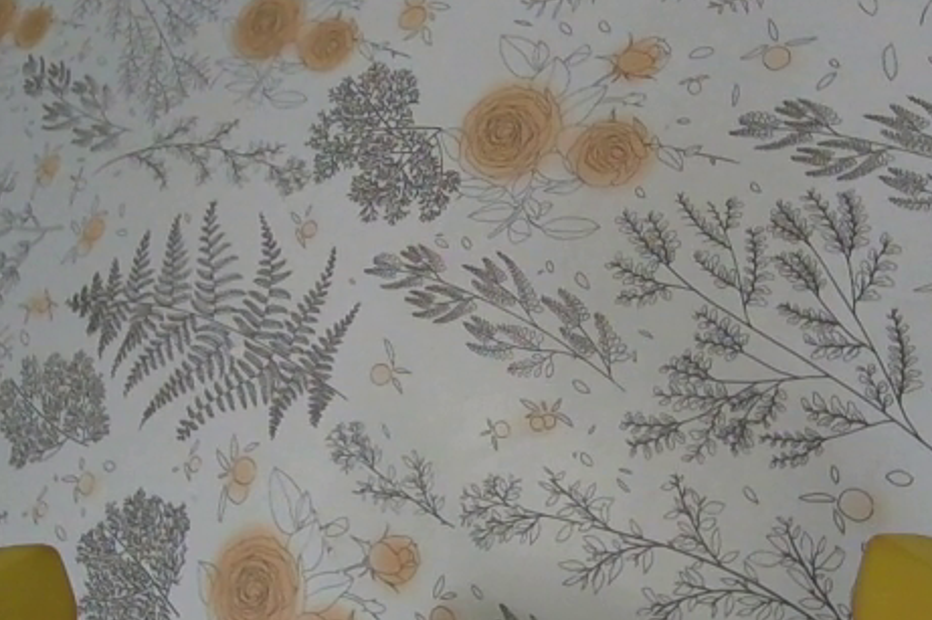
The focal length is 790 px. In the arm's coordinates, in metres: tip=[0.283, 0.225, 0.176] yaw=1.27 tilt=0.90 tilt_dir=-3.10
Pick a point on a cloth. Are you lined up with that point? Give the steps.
Cloth: pixel (470, 372)
Spot straight below the gripper: (675, 591)
Offset right in the image ≈ -0.063 m
Offset up in the image ≈ 0.074 m
Image right, in the arm's axes = (cos(yaw), sin(yaw)) = (cos(1.27), sin(1.27)) = (0.296, 0.955)
Image up, in the arm's axes = (-sin(yaw), cos(yaw)) = (-0.955, 0.296)
Move = offset right × image right + offset up × image up = -0.063 × (0.296, 0.955) + 0.074 × (-0.955, 0.296) = (-0.089, -0.038) m
Target = tip + move = (0.283, 0.225) + (-0.089, -0.038) = (0.194, 0.187) m
Length of the move = √((-0.089)² + (-0.038)²) = 0.097 m
Lined up (within 0.02 m)? 0.097 ≥ 0.02, so no
